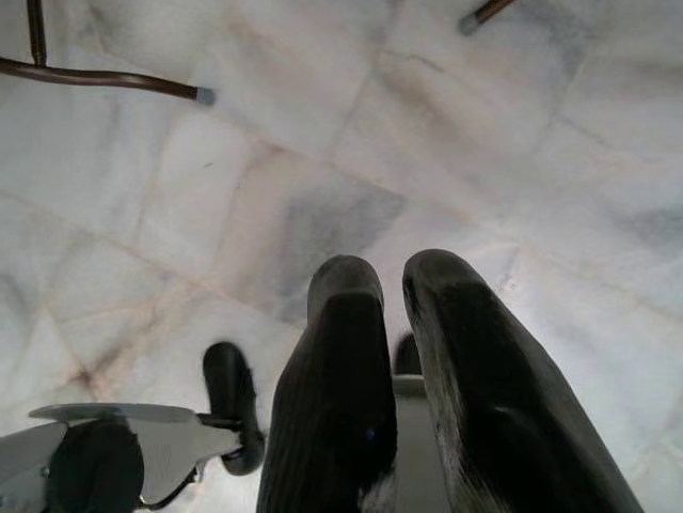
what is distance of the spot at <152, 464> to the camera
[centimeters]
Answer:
38.4 centimeters
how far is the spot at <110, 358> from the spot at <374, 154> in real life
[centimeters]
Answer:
53.8 centimeters
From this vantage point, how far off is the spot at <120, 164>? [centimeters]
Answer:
72.7 centimeters
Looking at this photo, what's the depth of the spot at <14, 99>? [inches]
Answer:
31.0 inches
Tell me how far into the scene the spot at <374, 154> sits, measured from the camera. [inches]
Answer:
26.2 inches
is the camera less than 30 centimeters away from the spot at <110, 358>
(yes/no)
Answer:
No
